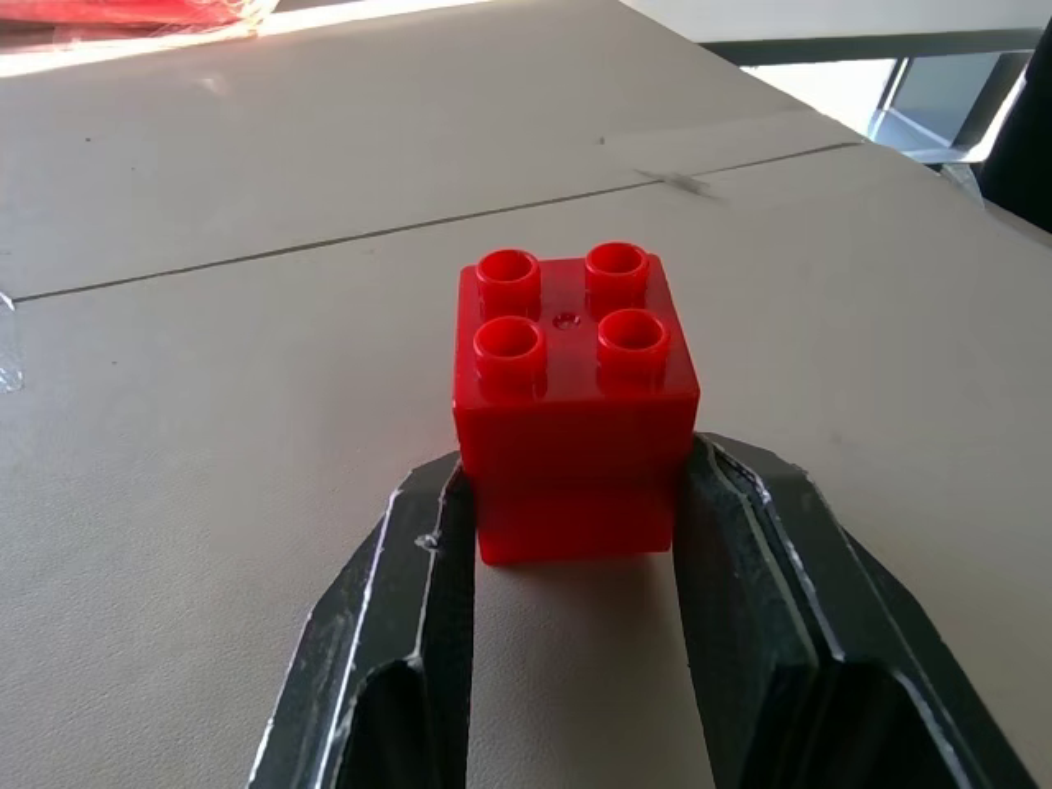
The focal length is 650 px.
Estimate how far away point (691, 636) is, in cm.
8.4
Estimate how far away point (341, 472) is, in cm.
11.3
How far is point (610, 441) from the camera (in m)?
0.082
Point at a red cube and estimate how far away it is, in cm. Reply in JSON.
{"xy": [576, 382], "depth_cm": 8.0}
